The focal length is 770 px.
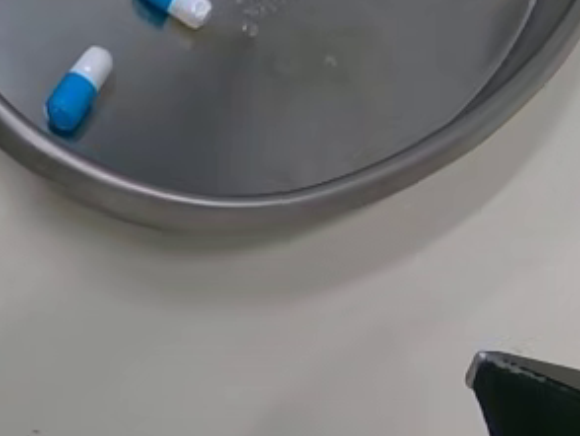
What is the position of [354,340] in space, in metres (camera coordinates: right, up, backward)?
(0.013, -0.026, -0.163)

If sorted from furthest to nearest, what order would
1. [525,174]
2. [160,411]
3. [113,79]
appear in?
[525,174] > [113,79] > [160,411]

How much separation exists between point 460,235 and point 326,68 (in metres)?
0.051

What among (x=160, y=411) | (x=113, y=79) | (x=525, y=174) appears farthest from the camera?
(x=525, y=174)

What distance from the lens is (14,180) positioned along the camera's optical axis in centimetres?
15.5

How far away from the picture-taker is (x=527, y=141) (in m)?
0.201

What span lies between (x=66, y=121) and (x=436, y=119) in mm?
85

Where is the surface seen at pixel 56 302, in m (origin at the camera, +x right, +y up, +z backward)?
(-0.047, -0.017, -0.147)

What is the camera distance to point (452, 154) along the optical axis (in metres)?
0.175

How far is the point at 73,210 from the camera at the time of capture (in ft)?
0.514

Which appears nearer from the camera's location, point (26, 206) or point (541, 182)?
point (26, 206)

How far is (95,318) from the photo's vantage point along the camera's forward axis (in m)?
0.149

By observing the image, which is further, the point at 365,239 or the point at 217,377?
the point at 365,239

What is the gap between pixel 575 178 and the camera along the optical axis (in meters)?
0.202

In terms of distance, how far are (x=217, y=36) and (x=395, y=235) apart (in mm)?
62

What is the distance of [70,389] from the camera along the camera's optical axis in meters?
0.141

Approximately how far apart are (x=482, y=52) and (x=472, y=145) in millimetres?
32

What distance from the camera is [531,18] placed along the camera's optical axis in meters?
0.201

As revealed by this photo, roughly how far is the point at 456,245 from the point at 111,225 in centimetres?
7.9

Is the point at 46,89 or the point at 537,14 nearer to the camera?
the point at 46,89

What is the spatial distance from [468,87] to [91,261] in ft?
0.323

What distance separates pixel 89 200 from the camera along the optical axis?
14.4 cm

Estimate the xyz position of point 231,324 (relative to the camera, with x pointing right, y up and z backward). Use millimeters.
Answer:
(-12, -22, -157)
